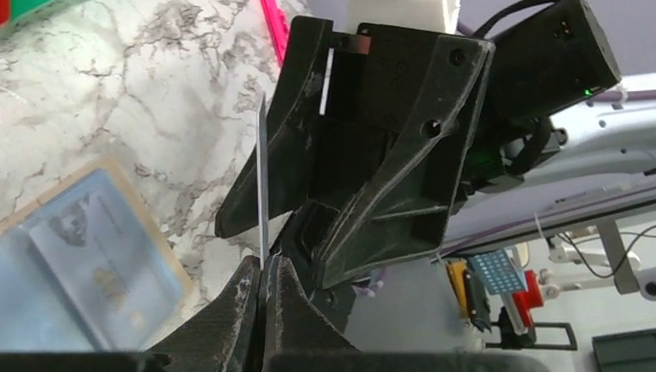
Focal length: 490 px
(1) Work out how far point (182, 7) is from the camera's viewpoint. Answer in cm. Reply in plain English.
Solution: From the lens, point (182, 7) is about 42.7 cm away.
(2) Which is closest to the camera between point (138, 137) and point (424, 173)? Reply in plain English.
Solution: Point (138, 137) and point (424, 173) differ in depth, and the closer of them is point (424, 173).
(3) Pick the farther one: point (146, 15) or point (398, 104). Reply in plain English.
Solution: When point (146, 15) and point (398, 104) are compared by camera distance, the farther is point (146, 15).
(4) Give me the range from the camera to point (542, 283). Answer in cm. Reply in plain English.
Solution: The depth at point (542, 283) is 144.6 cm.
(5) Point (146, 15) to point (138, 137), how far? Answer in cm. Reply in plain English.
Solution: Between point (146, 15) and point (138, 137), the distance is 11.3 cm.
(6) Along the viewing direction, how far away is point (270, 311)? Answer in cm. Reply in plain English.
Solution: The range from the camera to point (270, 311) is 9.7 cm.
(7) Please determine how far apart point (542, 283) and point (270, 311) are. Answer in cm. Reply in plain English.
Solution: Between point (542, 283) and point (270, 311), the distance is 150.9 cm.
